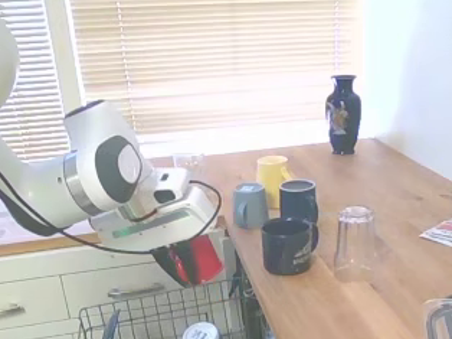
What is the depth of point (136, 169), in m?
0.798
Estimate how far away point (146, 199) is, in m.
0.860
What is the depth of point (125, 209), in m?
0.867
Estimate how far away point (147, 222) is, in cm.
91.3
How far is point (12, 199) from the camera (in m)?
0.758
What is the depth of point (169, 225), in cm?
90.9
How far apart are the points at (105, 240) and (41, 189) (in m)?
0.200
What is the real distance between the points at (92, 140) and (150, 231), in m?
0.203
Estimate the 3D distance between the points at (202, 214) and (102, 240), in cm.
18.5
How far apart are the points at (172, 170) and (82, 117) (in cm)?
16.4
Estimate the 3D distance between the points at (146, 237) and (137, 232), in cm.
1.6
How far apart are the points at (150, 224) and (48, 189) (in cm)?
19.7
